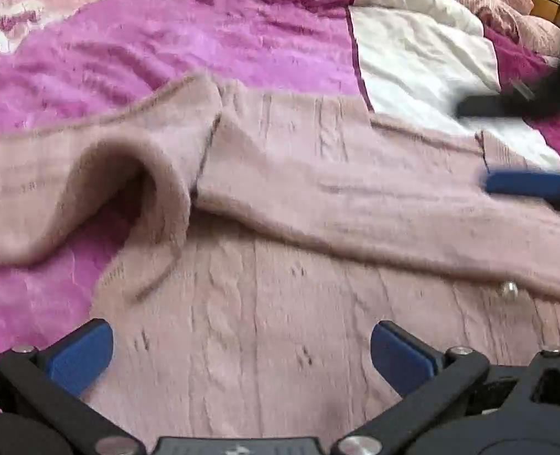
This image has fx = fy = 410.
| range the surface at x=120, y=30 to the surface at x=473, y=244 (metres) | 0.472 |
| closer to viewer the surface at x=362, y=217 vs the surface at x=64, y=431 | surface at x=64, y=431 |
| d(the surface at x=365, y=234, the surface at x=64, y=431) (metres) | 0.208 |
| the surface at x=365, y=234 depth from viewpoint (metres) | 0.244 |
